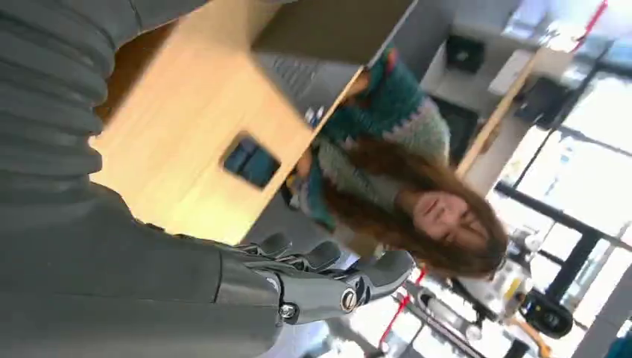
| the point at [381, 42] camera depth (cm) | 30 |
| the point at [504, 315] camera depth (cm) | 158 |
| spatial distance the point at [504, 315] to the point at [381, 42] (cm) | 173 |
